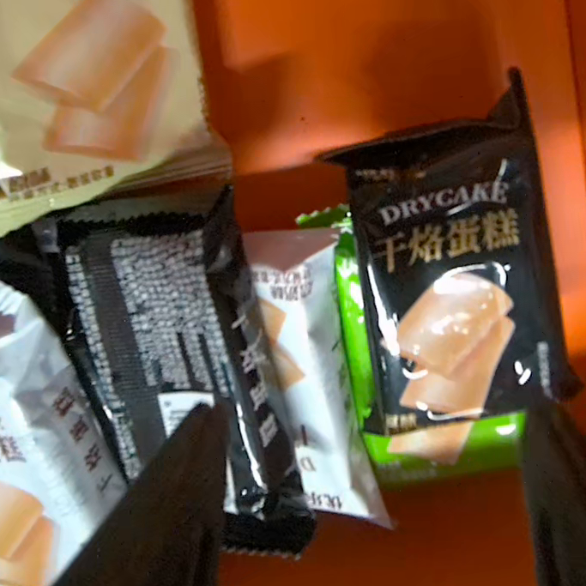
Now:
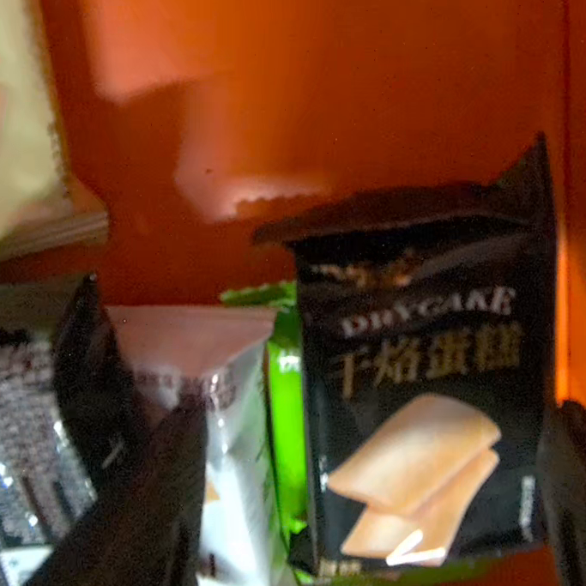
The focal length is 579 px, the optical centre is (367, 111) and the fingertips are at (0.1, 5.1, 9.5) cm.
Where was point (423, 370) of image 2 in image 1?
[446, 250]
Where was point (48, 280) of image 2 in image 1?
[197, 194]
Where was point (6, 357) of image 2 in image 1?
[173, 240]
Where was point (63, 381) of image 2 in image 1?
[208, 259]
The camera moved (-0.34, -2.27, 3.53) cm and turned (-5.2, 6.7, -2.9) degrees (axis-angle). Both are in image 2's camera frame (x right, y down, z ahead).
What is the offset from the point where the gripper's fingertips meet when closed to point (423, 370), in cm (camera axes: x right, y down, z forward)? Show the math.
Same point in image 1: (446, 250)
Lens distortion: small
Without the rotation = (446, 250) rotated by (5.2, -6.7, 2.9) degrees = (371, 197)
Parallax in y = 197 - 370 = -173 px
Pixels from centre = 197 - 111 = 86 px
Depth = (focal length * move down - pixels from centre * move ahead) / parallax = (579 * (-2.27) - 86 * 3.53) / (-173) = (-1314.33 - 303.58) / (-173) = -1617.91 / (-173) = 9.4 cm
Right of the camera ≈ 0.9 cm
Down from the camera ≈ 3.9 cm
From the fingertips = (right, down, depth) - fingertips = (0.9, 3.9, 9.4) - (0.1, 5.1, 9.5) = (0.8, -1.2, -0.1) cm
Between the fingers? maybe
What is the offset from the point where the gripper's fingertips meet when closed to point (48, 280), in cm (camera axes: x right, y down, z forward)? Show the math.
Same point in image 1: (197, 194)
Lens distortion: small
Without the rotation = (197, 194) rotated by (5.2, -6.7, 2.9) degrees = (119, 133)
Parallax in y = 133 - 280 = -147 px
Pixels from centre = 133 - 111 = 22 px
Depth = (focal length * move down - pixels from centre * move ahead) / parallax = (579 * (-2.27) - 22 * 3.53) / (-147) = (-1314.33 - 77.66) / (-147) = -1391.99 / (-147) = 9.5 cm
Right of the camera ≈ -5.2 cm
Down from the camera ≈ 2.6 cm
From the fingertips = (right, down, depth) - fingertips = (-5.2, 2.6, 9.5) - (0.1, 5.1, 9.5) = (-5.3, -2.5, 0.0) cm
Between the fingers? no
